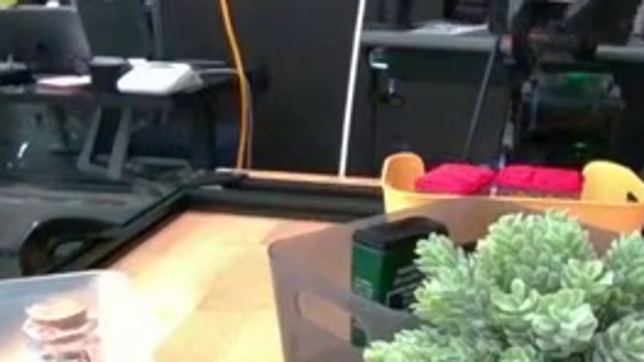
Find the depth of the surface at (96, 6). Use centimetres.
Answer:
296.8 cm.
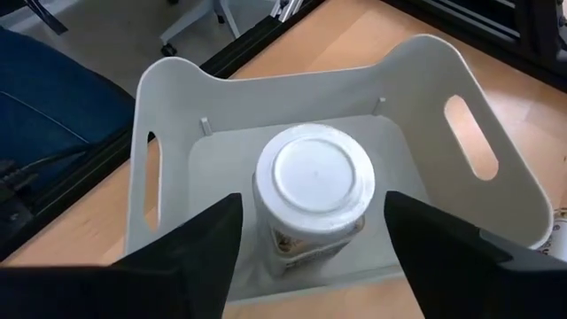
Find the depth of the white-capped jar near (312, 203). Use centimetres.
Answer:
10.0 cm.
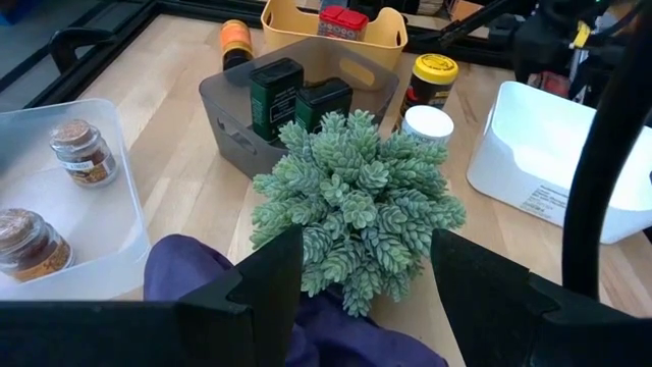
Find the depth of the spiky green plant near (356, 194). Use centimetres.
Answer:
20.2 cm.
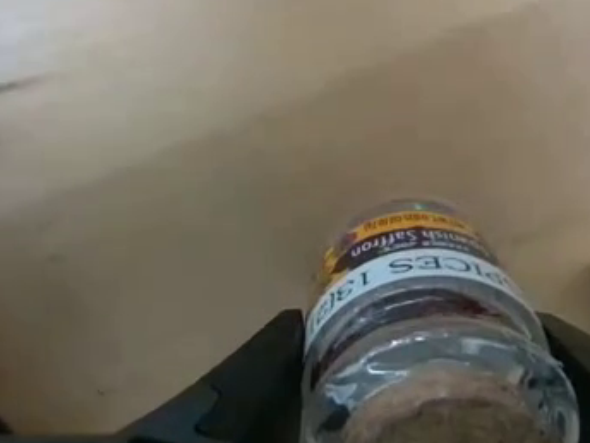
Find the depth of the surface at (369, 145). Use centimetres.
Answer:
11.5 cm.
